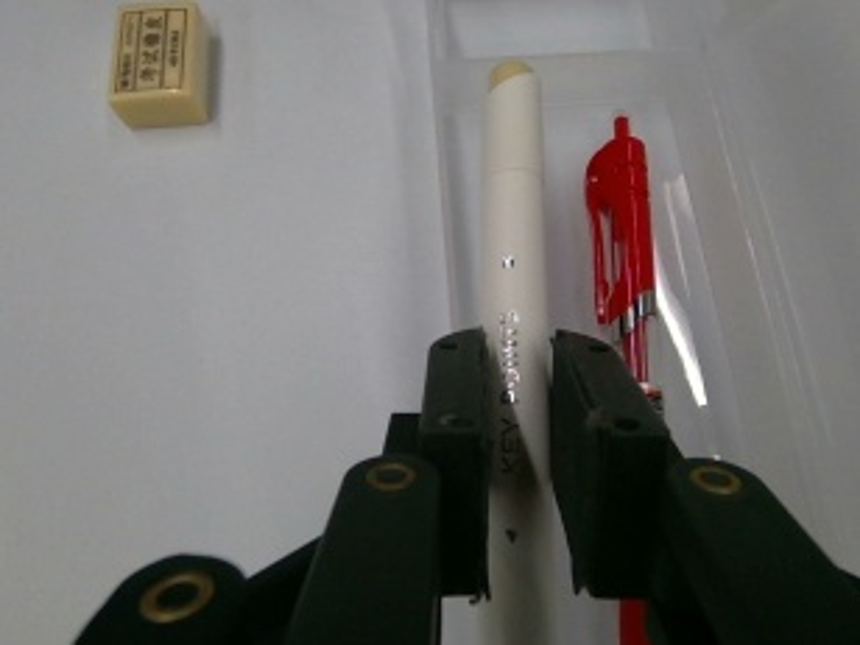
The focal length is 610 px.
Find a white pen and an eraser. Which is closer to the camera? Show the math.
White pen: pixel (517, 615), depth ~ 8.7 cm
Eraser: pixel (160, 76), depth ~ 16.1 cm
Compare the depths: 8.7 < 16.1
Closer to the camera: white pen
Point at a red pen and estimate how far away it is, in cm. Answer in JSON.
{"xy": [615, 171], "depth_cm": 15.5}
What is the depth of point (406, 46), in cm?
18.1
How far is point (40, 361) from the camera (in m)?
0.150
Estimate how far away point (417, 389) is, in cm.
14.9
